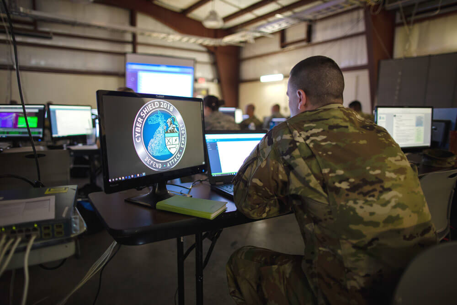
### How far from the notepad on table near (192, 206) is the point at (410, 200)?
29.0 inches.

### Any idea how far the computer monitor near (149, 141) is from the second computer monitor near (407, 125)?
88.1 inches.

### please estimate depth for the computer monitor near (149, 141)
49.6 inches.

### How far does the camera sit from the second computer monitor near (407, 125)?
102.8 inches.

